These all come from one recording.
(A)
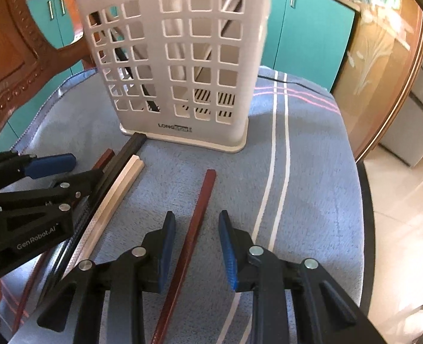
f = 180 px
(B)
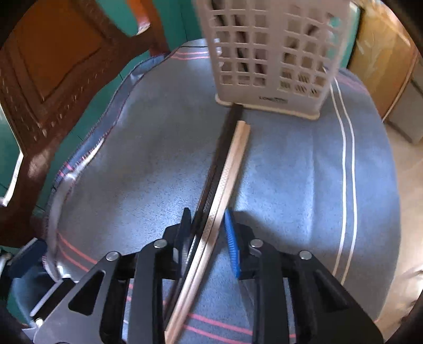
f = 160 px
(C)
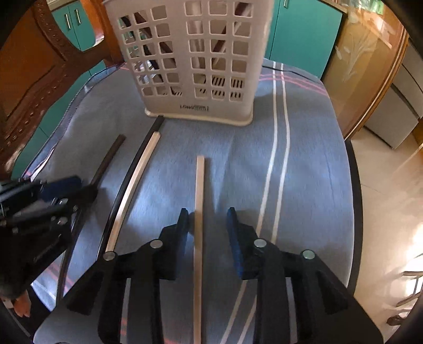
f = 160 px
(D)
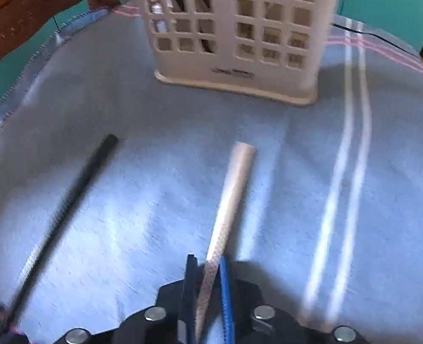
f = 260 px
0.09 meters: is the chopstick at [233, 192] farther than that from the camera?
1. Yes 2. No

1

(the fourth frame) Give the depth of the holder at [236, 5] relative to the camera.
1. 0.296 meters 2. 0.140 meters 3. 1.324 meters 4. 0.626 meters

2

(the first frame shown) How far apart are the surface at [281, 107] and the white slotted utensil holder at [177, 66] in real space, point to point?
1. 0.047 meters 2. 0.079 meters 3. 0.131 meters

3

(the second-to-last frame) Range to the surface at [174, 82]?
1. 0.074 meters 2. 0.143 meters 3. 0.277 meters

2

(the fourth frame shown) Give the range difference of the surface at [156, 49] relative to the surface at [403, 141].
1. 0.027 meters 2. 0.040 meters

2

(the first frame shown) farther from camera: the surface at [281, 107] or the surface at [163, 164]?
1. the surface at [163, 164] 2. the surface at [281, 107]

2

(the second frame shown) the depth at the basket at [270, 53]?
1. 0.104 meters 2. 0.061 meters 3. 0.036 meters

1

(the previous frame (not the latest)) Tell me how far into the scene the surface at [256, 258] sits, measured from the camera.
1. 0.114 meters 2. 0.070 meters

2

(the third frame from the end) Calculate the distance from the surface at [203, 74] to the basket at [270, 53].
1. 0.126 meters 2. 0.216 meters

1

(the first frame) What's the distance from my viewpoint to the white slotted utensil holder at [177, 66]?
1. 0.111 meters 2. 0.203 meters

1

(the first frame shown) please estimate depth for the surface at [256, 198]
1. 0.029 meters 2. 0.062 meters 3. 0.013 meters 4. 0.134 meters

4

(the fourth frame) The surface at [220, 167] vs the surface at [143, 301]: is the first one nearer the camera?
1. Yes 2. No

2

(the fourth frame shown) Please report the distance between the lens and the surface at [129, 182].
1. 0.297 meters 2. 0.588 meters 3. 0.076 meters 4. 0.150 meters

4

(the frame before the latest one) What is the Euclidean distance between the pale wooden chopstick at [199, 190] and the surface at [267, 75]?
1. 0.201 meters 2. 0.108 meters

1

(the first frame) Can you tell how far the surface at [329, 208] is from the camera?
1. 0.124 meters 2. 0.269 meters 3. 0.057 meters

1

